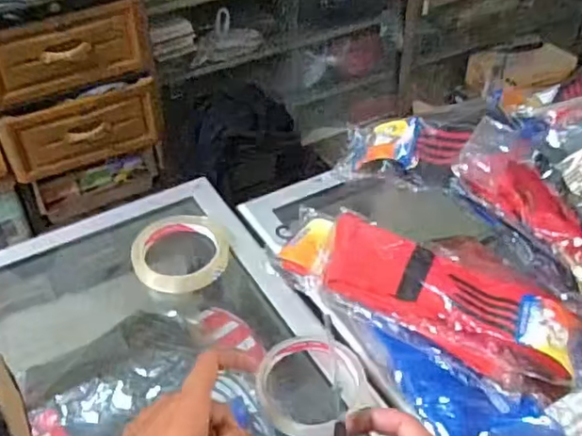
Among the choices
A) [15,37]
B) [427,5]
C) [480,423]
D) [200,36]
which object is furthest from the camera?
[427,5]

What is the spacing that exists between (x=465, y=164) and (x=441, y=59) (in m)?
1.954

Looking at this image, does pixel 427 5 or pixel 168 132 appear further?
pixel 427 5

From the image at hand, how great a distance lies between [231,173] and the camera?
183.3 cm

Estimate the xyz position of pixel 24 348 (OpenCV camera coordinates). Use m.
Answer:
(-0.906, 0.445, 1.984)

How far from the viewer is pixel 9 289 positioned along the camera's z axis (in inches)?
78.52

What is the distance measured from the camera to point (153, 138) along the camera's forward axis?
175.3 cm

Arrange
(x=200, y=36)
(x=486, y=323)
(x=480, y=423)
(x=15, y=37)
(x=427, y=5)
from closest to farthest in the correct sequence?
(x=480, y=423) < (x=486, y=323) < (x=15, y=37) < (x=200, y=36) < (x=427, y=5)

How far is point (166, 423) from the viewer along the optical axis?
1.339 ft

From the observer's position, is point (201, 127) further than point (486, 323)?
Yes

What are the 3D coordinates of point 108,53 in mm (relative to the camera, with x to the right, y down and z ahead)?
(-471, -426, 1534)

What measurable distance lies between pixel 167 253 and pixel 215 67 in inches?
53.08

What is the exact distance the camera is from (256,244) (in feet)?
2.041

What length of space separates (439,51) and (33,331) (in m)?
1.803

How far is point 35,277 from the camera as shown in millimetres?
1979

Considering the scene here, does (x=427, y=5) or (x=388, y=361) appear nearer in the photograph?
(x=388, y=361)

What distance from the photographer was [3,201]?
1.614 m

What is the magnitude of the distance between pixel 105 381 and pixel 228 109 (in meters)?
1.327

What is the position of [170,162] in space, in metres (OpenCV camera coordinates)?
(-0.366, -0.169, 1.822)

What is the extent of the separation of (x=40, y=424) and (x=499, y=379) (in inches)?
16.32

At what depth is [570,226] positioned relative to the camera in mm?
579

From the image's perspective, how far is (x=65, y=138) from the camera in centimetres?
159.2

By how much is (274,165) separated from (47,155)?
2.156 ft
